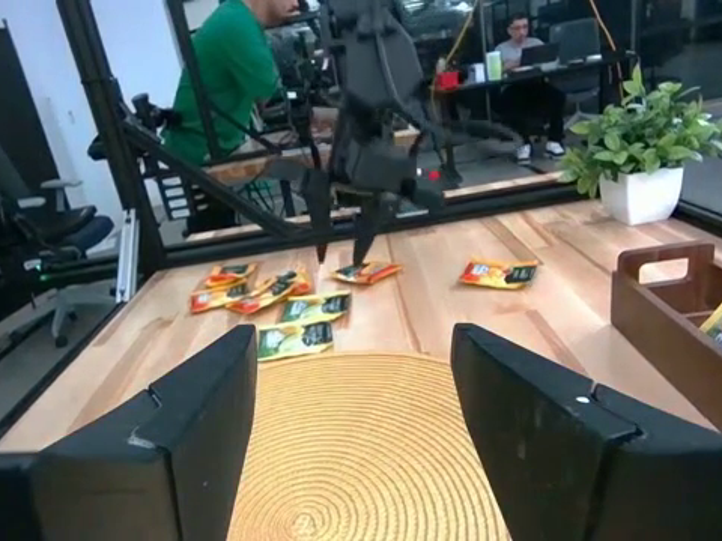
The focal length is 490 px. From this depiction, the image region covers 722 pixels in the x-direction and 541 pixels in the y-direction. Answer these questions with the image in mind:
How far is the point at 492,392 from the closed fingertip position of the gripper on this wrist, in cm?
3.1

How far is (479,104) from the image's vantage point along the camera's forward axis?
4.81 meters

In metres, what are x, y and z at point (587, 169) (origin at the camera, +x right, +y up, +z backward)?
(0.281, 0.127, -0.637)

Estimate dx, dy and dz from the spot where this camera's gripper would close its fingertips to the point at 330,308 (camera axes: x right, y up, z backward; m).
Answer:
(-0.036, -0.024, -0.435)

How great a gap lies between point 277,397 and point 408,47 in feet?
1.02

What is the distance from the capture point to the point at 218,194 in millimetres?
731

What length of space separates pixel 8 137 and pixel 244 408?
3546 millimetres

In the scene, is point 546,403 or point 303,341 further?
point 303,341

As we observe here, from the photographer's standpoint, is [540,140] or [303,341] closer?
[303,341]

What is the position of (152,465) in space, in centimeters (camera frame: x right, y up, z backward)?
(-2.4, -2.2, -5.3)

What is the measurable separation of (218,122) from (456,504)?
69.58 inches

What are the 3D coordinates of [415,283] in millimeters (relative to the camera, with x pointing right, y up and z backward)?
(62, -15, -578)

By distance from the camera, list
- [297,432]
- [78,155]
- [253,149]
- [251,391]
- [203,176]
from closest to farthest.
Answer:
[251,391] < [297,432] < [203,176] < [253,149] < [78,155]

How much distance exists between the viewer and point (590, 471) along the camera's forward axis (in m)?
0.07

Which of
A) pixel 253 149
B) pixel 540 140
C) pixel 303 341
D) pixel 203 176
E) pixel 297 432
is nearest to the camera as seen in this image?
pixel 297 432

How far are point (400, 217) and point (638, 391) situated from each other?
17.98 inches

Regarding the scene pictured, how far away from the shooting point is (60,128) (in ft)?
10.33

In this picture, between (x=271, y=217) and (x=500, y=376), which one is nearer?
(x=500, y=376)

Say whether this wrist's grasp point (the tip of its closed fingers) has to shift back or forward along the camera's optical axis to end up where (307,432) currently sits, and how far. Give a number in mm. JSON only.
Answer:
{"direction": "forward", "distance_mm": 250}

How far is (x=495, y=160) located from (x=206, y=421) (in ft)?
16.47

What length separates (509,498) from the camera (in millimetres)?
86

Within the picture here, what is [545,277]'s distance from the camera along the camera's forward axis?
54.1 centimetres

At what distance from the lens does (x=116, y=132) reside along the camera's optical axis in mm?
677

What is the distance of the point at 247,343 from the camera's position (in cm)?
9.4

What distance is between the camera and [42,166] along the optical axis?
3032 mm

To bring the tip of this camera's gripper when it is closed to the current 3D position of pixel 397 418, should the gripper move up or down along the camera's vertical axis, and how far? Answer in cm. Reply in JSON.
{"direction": "down", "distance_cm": 9.0}

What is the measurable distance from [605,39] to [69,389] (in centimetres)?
526.2
